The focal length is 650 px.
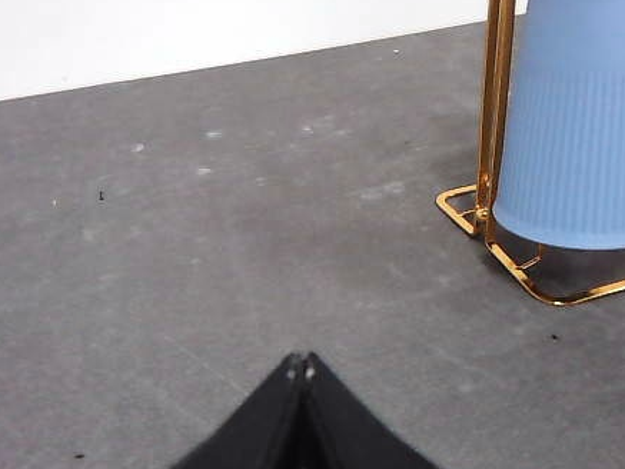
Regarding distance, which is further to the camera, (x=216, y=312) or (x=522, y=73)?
(x=216, y=312)

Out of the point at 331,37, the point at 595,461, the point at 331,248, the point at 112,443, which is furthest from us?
the point at 331,37

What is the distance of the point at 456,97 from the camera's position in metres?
0.572

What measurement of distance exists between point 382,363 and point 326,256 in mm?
96

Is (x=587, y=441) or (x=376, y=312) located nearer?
(x=587, y=441)

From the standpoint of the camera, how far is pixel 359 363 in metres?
0.303

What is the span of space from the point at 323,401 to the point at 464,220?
1.007 feet

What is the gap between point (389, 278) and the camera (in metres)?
0.359

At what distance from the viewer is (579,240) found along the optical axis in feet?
0.948

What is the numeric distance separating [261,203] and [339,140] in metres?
0.110

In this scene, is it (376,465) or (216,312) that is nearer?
(376,465)

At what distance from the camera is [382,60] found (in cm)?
67.8

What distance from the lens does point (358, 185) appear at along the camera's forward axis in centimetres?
45.4

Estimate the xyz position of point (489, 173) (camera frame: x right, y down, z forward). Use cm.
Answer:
(9.6, -3.3, 35.3)

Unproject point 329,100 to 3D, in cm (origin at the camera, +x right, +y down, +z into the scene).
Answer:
(1.6, -12.3, 59.6)

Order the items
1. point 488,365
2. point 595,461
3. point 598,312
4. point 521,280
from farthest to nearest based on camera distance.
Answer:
point 521,280 > point 598,312 > point 488,365 > point 595,461

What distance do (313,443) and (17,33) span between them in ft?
2.211

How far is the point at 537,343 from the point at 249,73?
0.469m

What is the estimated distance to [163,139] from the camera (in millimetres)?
555

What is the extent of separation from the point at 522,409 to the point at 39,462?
203mm

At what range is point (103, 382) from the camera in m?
0.306

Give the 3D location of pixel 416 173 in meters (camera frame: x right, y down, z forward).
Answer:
(0.074, -0.043, 0.461)

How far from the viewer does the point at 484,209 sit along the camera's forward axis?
14.81 inches
